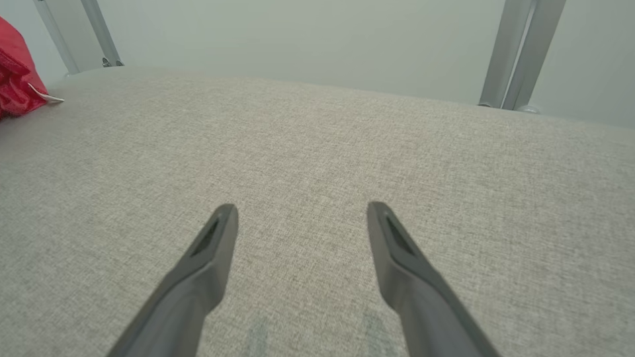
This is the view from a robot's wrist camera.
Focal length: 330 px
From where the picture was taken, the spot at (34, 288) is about 6 inches away.
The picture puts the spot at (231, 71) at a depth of 30 inches.
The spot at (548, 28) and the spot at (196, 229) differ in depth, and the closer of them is the spot at (196, 229).
